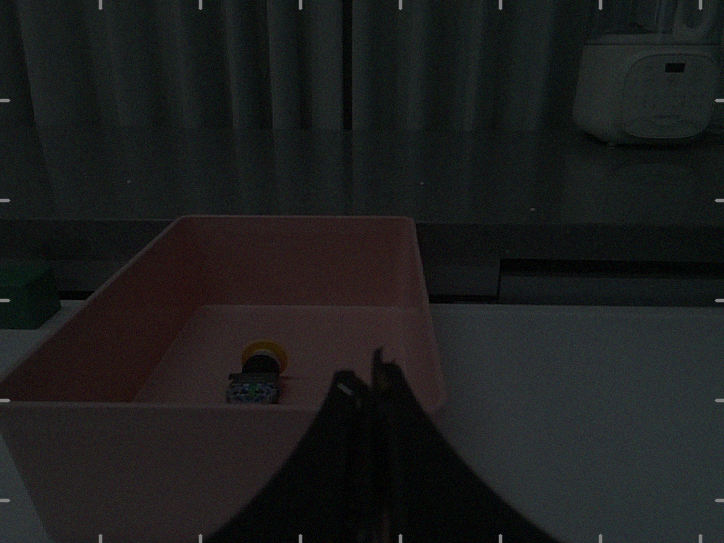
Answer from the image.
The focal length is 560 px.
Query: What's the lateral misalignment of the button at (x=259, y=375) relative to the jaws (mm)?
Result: left 80
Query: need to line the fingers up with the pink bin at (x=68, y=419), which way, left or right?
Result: left
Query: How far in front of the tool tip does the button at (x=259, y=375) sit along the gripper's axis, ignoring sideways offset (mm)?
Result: 264
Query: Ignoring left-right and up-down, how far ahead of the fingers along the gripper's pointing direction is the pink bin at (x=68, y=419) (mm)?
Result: 138
